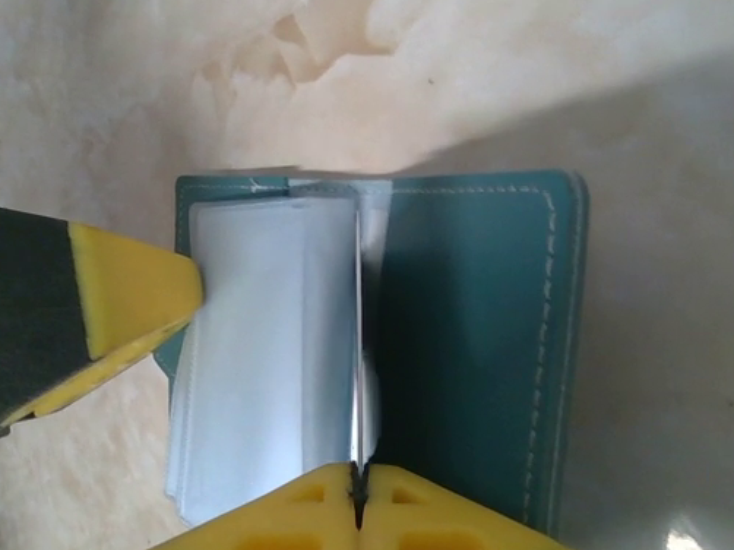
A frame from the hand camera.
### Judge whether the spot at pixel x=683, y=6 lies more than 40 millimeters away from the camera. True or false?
true

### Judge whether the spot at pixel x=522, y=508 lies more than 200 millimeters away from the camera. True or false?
false

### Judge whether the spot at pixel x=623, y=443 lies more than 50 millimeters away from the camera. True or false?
true

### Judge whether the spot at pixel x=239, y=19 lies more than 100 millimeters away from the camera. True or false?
true

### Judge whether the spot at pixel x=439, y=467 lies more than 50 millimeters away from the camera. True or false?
true

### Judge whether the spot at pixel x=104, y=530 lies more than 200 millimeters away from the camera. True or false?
true

